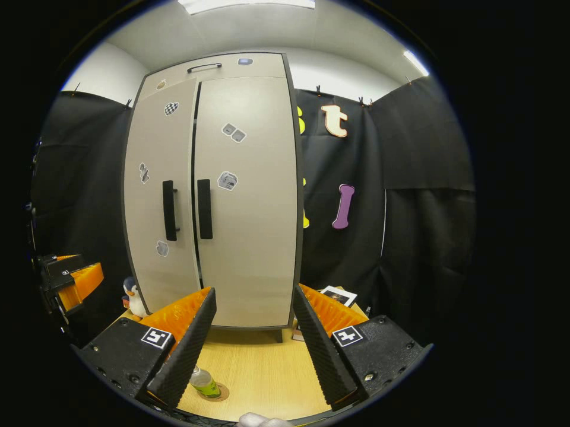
[request] Is it the point at column 338, row 326 or the point at column 169, row 142 that's closer to the camera?
[reply] The closer one is the point at column 338, row 326.
[request] What is the depth value of the point at column 132, row 241 (centimetres)?
[reply] Looks like 37.9 centimeters.
[request] the point at column 256, row 344 further than 90 centimeters from cam
(Y/N)
[reply] N
[request] Give me the range from the camera to the point at column 290, row 209. Use centimetres.
[reply] The point at column 290, row 209 sits about 43.4 centimeters away.
[request] Depth check: which is nearer the camera, the point at column 188, row 342 or the point at column 245, row 100?
[reply] The point at column 188, row 342 is closer.
[request] Tell me how far it is between the point at column 338, row 326 and the point at column 256, row 344. Use centimetres.
[reply] My estimate is 59.7 centimeters.
[request] How much is the distance from the point at column 245, row 100 to the point at column 188, row 342 (centimetres)?
[reply] I'd say 55.4 centimeters.
